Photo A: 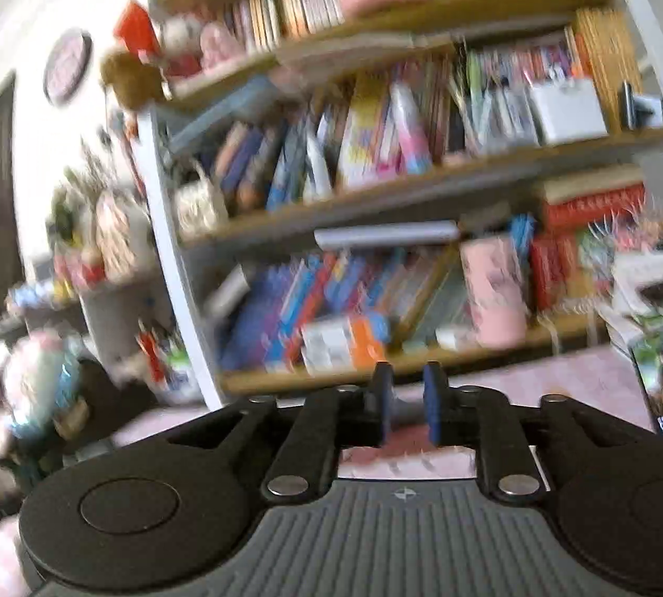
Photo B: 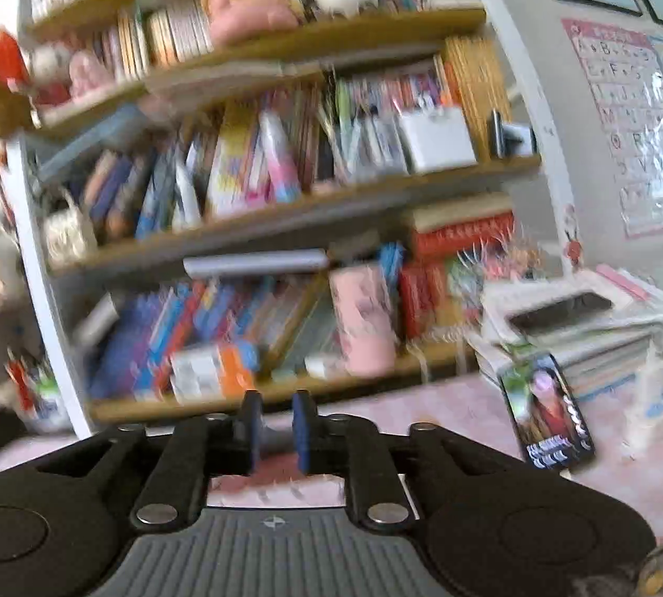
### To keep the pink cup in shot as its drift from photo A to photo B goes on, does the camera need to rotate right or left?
left

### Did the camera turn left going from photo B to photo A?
yes

